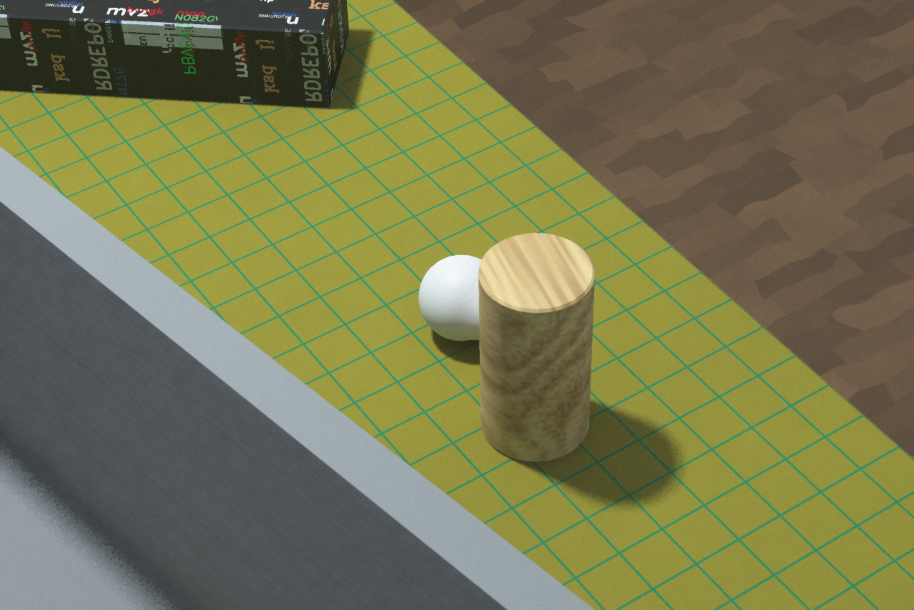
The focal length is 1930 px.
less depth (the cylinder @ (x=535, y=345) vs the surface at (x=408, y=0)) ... the cylinder @ (x=535, y=345)
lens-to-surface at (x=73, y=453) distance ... 56.1 cm
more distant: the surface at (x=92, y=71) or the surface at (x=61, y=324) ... the surface at (x=92, y=71)
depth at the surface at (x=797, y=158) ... 198.3 cm
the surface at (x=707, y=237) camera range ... 189.9 cm
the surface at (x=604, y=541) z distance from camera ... 56.9 cm
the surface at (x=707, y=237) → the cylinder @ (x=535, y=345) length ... 136.5 cm
